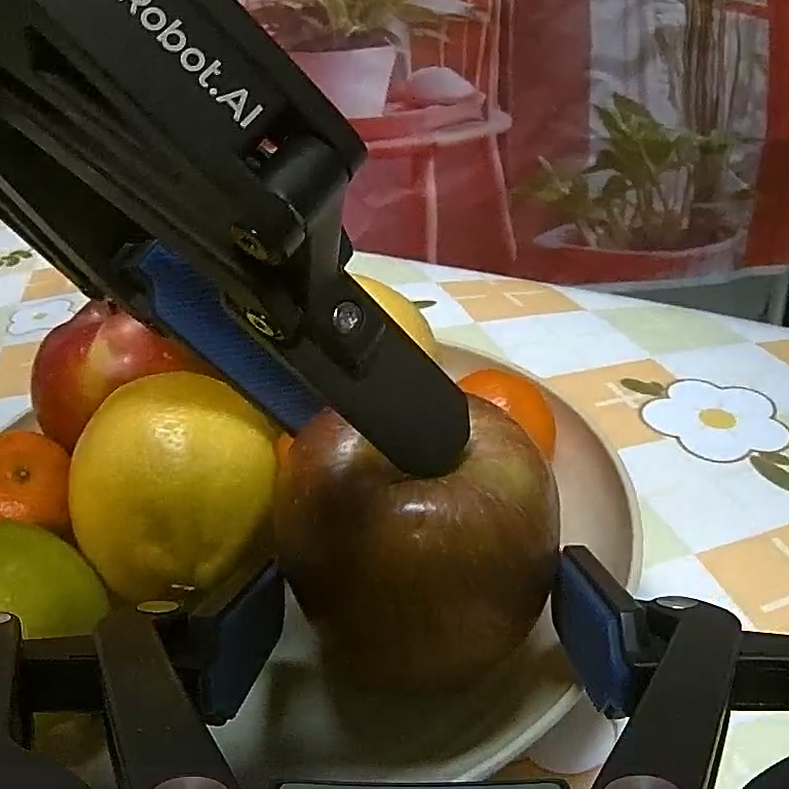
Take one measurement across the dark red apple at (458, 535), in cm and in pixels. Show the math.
Real size ≈ 4.8 cm
Endpoints: (283, 571), (558, 516)
Size in the image = √((558 - 283)² + (571 - 516)²) = 280 px
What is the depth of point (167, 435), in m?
0.164
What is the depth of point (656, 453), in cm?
24.6
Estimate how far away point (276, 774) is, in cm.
14.4
